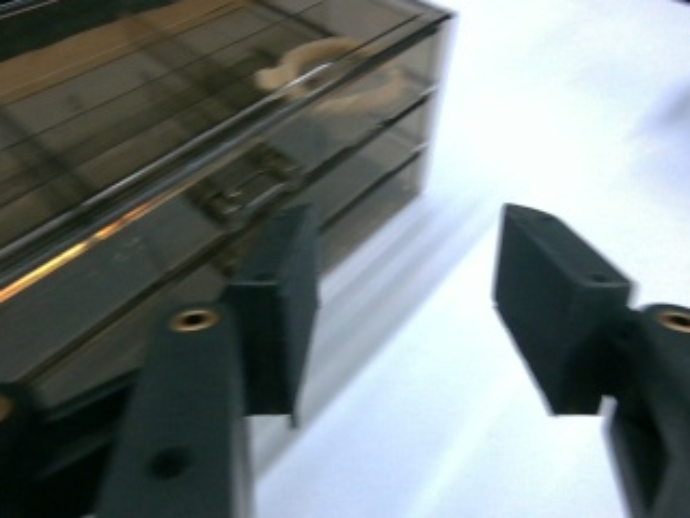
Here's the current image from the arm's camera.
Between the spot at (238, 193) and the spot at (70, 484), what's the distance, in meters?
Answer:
0.106 metres.
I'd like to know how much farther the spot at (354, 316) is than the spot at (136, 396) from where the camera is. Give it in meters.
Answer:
0.164 metres.
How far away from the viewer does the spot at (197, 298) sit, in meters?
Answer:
0.171 metres.
